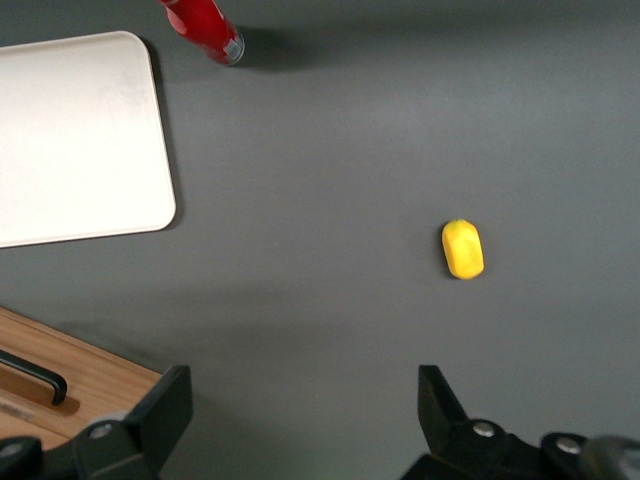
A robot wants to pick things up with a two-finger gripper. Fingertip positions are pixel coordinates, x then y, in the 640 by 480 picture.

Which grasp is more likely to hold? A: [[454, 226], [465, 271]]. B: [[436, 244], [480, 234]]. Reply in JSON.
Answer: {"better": "B", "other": "too_narrow"}

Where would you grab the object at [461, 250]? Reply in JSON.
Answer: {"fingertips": [[436, 253], [483, 244]]}

